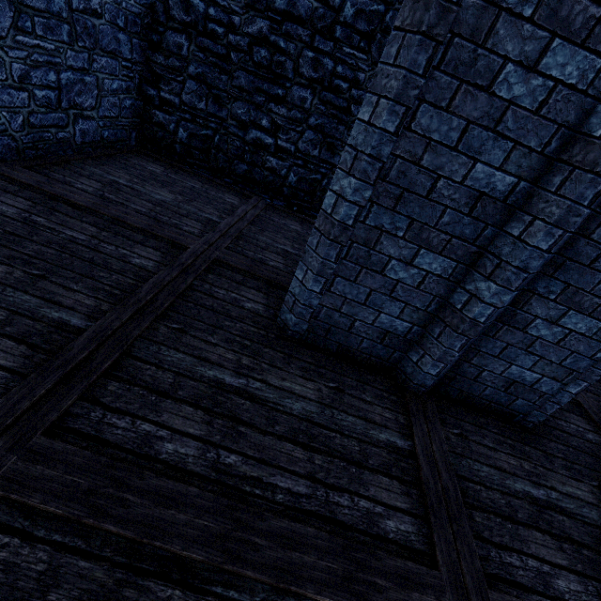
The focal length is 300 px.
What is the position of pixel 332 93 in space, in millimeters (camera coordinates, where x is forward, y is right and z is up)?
(6129, 661, 4223)

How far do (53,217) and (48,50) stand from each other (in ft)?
8.73

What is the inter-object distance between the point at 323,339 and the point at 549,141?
2483 millimetres

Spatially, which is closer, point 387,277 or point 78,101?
point 387,277

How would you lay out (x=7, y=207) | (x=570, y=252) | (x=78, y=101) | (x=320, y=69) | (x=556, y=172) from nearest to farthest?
(x=556, y=172) → (x=570, y=252) → (x=7, y=207) → (x=78, y=101) → (x=320, y=69)

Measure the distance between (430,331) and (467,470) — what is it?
127 centimetres

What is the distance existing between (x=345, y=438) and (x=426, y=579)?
38.5 inches

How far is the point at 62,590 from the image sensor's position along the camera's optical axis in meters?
1.38

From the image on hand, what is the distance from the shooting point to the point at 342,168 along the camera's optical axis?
2.53 metres

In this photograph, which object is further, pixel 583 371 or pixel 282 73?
pixel 282 73

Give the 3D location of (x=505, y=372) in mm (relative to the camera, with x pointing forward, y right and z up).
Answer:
(3201, 2186, -765)

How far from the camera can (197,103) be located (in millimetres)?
6348

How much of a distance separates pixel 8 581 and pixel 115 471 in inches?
21.3

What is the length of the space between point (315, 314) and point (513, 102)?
227 cm

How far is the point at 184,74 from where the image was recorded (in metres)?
6.07

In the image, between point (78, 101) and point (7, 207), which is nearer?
point (7, 207)

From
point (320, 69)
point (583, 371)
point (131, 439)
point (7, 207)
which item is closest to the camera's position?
point (131, 439)

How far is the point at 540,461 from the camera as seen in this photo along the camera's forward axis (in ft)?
10.3

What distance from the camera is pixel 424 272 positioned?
276cm

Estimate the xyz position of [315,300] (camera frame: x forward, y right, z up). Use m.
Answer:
(3.08, 0.16, 0.00)

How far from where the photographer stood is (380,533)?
2.04m

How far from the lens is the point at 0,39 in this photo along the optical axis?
11.9ft

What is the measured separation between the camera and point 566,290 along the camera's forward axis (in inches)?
105
